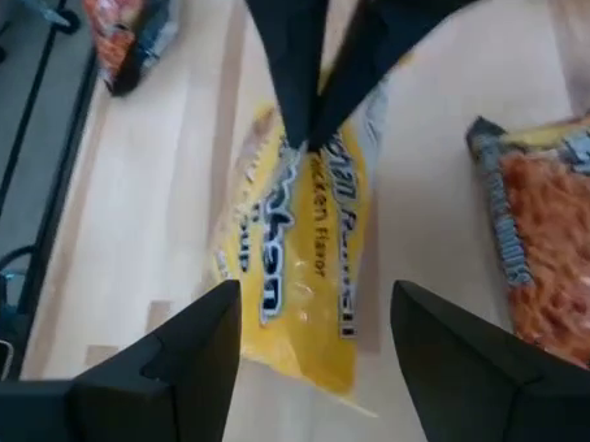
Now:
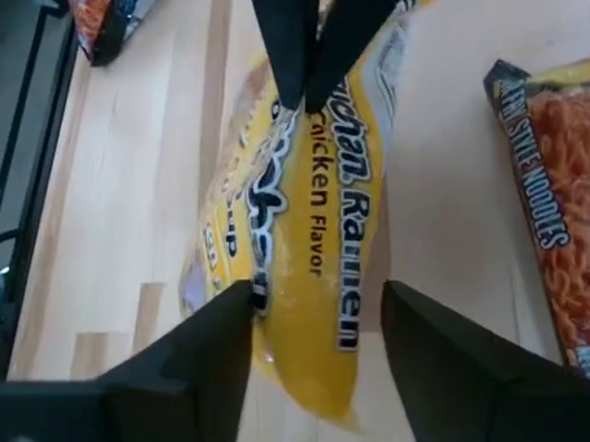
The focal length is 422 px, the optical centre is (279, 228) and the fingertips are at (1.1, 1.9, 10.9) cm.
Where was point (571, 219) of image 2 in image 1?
[532, 261]
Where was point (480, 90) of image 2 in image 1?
[461, 142]
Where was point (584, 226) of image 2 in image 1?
[542, 268]
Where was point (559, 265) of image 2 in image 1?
[522, 300]
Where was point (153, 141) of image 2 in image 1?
[167, 172]
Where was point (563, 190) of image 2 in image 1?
[527, 236]
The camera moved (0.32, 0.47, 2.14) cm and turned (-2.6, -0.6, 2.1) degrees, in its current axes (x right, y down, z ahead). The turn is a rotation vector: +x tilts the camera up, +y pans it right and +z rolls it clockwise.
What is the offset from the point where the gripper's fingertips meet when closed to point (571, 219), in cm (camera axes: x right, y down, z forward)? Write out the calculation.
Same point in image 1: (532, 261)
Lens distortion: small
Without the rotation = (532, 261) rotated by (2.6, 0.6, -2.1) degrees = (538, 233)
Parallax in x = 538 - 571 = -33 px
Pixels from centre = 538 - 279 = 259 px
Depth = (focal length * move right - pixels from centre * move ahead) / parallax = (422 * 0.32 - 259 * 2.14) / (-33) = (135.04 - 554.26) / (-33) = -419.22 / (-33) = 12.7 cm
Right of the camera = (x - centre x) * depth / focal length = (571 - 279) * 12.7 / 422 = 8.8 cm
Down from the camera = (y - centre y) * depth / focal length = (219 - 228) * 12.7 / 422 = -0.3 cm
From the fingertips = (right, down, depth) - fingertips = (8.8, -0.3, 12.7) - (1.1, 1.9, 10.9) = (7.7, -2.2, 1.8) cm
Would the fingertips close on that exact spot? no
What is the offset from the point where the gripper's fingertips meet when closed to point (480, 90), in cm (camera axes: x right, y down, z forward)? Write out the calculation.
Same point in image 1: (461, 142)
Lens distortion: small
Without the rotation = (461, 142) rotated by (2.6, 0.6, -2.1) degrees = (465, 115)
Parallax in y = 115 - 90 = 25 px
Pixels from centre = 115 - 228 = -113 px
Depth = (focal length * move down - pixels from centre * move ahead) / parallax = (422 * 0.47 - (-113) * 2.14) / 25 = (198.34 - (-241.82)) / 25 = 440.16 / 25 = 17.6 cm
Right of the camera = (x - centre x) * depth / focal length = (480 - 279) * 17.6 / 422 = 8.4 cm
Down from the camera = (y - centre y) * depth / focal length = (90 - 228) * 17.6 / 422 = -5.8 cm
From the fingertips = (right, down, depth) - fingertips = (8.4, -5.8, 17.6) - (1.1, 1.9, 10.9) = (7.3, -7.7, 6.7) cm
Would the fingertips close on that exact spot? no
